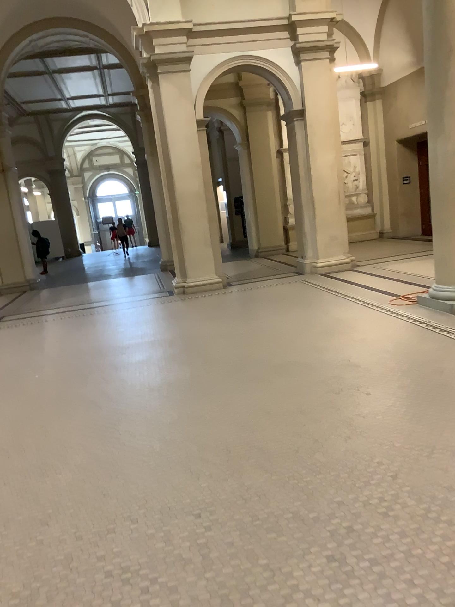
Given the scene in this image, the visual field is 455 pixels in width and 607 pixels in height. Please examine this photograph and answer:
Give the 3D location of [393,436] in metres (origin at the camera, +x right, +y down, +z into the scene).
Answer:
(1.03, 0.86, 3.11)

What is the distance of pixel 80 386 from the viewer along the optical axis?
4.69 meters

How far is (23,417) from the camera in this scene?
4.14 m

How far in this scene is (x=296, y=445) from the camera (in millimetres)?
3131

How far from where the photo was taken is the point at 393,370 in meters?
4.24

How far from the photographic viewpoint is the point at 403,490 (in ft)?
8.40

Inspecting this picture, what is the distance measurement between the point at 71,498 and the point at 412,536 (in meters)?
1.82

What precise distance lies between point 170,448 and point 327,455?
1.01 m

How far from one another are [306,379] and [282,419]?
0.79m

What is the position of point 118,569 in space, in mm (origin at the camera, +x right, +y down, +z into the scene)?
(-478, 1204, 2234)

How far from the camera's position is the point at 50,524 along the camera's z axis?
8.68 ft

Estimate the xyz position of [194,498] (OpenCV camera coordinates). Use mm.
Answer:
(-172, 1077, 2705)

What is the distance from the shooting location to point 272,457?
3021 millimetres

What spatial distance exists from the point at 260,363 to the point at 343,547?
2.65m

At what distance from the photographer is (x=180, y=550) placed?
7.56 feet

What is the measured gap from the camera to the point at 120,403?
13.8 ft

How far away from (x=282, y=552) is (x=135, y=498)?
0.93 meters
